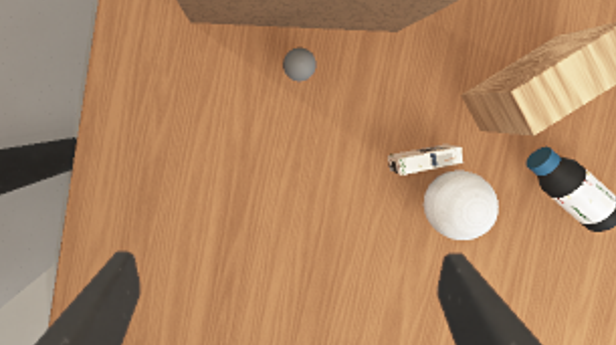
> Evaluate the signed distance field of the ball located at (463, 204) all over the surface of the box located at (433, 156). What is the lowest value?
About 0.3 inches
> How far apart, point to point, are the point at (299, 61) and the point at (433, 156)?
About 6.6 inches
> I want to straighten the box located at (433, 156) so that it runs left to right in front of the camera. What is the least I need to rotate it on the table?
About 10°
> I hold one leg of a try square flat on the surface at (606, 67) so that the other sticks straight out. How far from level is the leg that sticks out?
About 90°
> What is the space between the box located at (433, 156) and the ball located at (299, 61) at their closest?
About 4.8 inches
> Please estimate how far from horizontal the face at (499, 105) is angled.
About 90°
